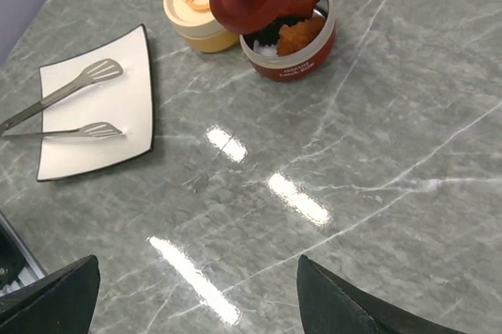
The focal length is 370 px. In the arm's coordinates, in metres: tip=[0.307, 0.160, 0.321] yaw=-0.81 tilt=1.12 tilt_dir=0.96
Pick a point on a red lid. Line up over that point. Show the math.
Red lid: pixel (242, 15)
Spot straight below the gripper: (307, 286)
Gap right in the picture ≈ -0.032 m
Gap up in the picture ≈ 0.274 m
Picture right, in the arm's axes = (cos(yaw), sin(yaw)) = (cos(-0.81), sin(-0.81)) = (0.689, -0.724)
Picture up, in the arm's axes = (-sin(yaw), cos(yaw)) = (0.724, 0.689)
Move = gap right * picture right + gap up * picture up = -0.032 * (0.689, -0.724) + 0.274 * (0.724, 0.689) = (0.176, 0.212) m
New position = tip + move = (0.307, 0.160) + (0.176, 0.212) = (0.483, 0.372) m
Distance to move = sqrt(0.176^2 + 0.212^2) = 0.276 m
Lined up before the move (within 0.02 m)? 0.276 >= 0.02, so no
